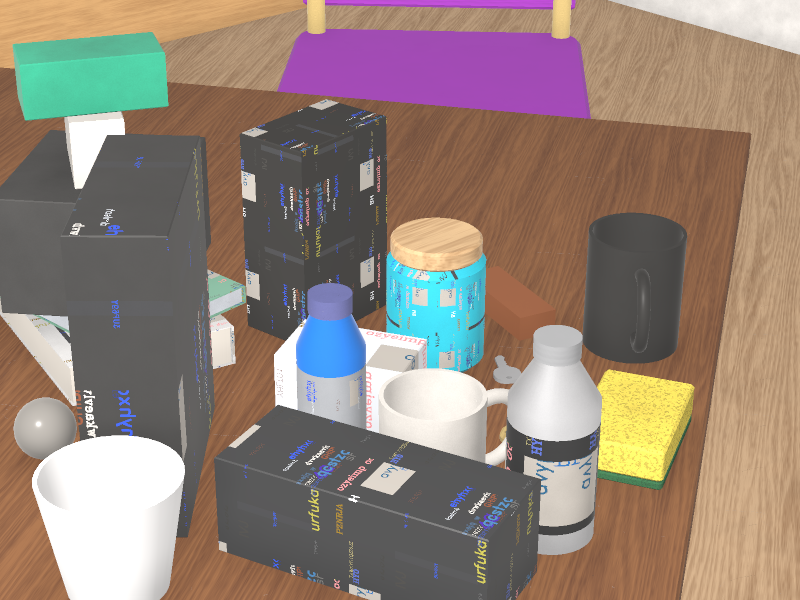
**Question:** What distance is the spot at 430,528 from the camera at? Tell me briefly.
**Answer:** Roughly 0.95 m from the viewpoint.

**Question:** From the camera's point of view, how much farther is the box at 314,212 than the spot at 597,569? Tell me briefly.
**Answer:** Roughly 0.22 m farther from the camera.

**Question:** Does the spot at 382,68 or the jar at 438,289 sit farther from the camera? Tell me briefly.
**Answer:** It would be the spot at 382,68.

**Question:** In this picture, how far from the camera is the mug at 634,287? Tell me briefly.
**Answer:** Looks like 1.23 m.

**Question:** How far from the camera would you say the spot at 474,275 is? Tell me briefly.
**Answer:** 1.21 m.

